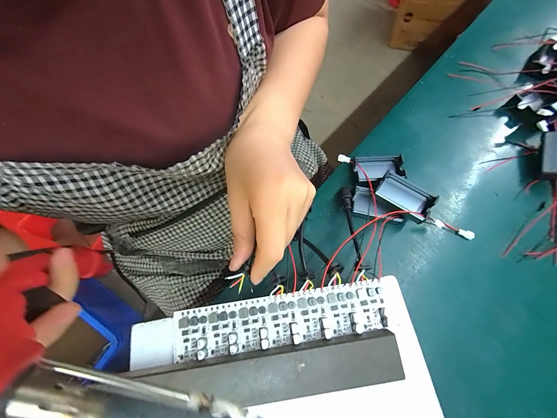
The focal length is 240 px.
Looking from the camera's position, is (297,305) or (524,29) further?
(524,29)

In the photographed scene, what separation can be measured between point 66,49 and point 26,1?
0.022m

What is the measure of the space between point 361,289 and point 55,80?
0.244 m

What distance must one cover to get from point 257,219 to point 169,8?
0.134 meters

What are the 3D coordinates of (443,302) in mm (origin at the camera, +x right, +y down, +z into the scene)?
(156, 88, 225)

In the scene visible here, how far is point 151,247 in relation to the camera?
0.332 meters

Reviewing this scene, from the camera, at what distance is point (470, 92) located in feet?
0.989

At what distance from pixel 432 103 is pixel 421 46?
148.4 centimetres

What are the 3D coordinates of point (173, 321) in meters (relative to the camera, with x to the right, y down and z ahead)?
(-0.085, 0.091, 0.193)

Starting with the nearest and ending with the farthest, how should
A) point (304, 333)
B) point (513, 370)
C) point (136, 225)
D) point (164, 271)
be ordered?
1. point (304, 333)
2. point (513, 370)
3. point (136, 225)
4. point (164, 271)

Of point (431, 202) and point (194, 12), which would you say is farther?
point (431, 202)

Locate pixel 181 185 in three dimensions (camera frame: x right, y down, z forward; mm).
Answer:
(-86, -21, 212)

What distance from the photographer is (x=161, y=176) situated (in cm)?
19.3

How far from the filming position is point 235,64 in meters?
0.177

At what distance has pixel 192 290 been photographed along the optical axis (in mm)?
342

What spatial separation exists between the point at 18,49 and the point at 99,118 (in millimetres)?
43

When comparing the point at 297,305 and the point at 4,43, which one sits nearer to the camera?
the point at 4,43

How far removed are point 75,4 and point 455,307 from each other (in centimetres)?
35.3

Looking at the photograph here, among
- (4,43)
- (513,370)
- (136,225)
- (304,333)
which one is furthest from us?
(136,225)

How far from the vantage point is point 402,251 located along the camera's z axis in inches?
9.48

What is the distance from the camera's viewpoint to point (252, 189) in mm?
155

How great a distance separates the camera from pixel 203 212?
0.990 feet

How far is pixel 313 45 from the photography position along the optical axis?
265 millimetres
